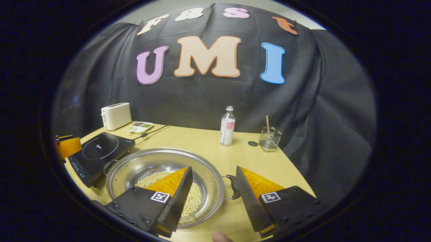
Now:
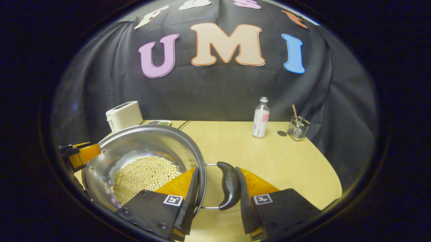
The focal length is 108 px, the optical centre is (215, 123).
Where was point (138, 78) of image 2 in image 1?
[133, 82]
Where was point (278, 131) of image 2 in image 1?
[249, 142]
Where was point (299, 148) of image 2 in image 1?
[267, 159]
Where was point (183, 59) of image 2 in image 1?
[169, 70]
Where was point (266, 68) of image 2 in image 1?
[241, 79]
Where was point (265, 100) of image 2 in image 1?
[231, 108]
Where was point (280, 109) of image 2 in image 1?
[254, 120]
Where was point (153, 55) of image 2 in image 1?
[146, 64]
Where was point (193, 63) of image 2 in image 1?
[175, 74]
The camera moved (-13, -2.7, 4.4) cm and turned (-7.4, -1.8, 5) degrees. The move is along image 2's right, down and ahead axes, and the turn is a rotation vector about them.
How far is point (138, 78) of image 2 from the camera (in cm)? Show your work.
Same point in image 1: (133, 82)
Lens distortion: too large to triangulate
Estimated depth ≈ 50.0 cm
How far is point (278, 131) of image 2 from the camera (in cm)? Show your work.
Same point in image 1: (249, 142)
Lens distortion: too large to triangulate
Estimated depth ≈ 49.6 cm
